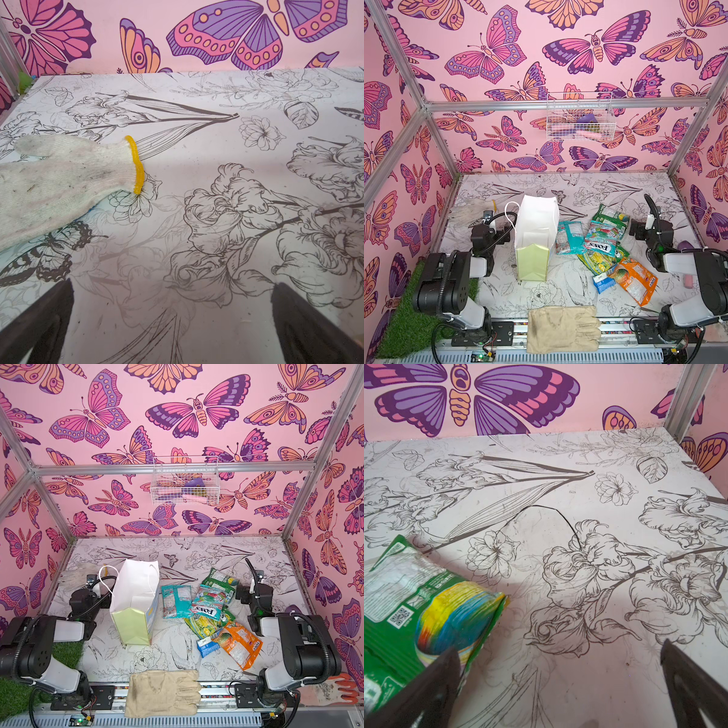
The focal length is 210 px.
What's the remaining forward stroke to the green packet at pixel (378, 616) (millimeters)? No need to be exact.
About 44 mm.
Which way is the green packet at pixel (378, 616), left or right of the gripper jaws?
Left.
